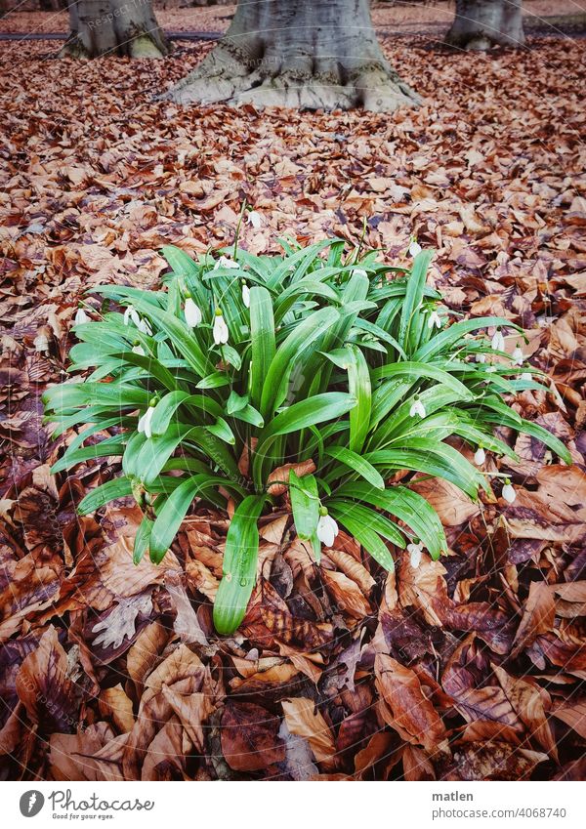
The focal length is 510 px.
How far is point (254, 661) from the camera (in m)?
0.368
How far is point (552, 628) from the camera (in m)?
0.377
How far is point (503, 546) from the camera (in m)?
0.423
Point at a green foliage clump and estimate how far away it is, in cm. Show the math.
Position in the image: (286, 400)
Endpoints: (44, 400), (540, 385)
Size in pixels = sqrt((540 - 44)**2 + (400 - 385)**2) = 496 px
True size ~ 42.0 cm
Depth = focal length * true size / size in pixels = 510 * 42.0 / 496 = 43.2 cm
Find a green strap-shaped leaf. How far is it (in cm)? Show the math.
Position in the image: (238, 565)
Endpoints: (225, 635), (252, 495)
Size in pixels = sqrt((252 - 225)**2 + (635 - 495)**2) = 143 px
True size ~ 10.0 cm
Depth = focal length * true size / size in pixels = 510 * 10.0 / 143 = 35.7 cm
